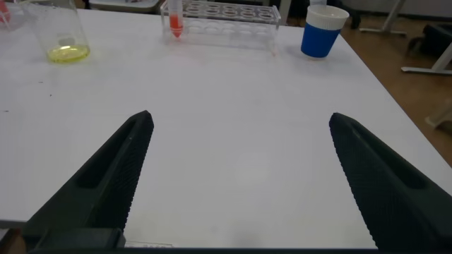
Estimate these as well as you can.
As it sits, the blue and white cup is 93 mm tall.
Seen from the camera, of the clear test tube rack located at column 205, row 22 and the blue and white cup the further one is the clear test tube rack.
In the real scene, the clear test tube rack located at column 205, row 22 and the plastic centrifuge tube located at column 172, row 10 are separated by 89 mm, point to point.
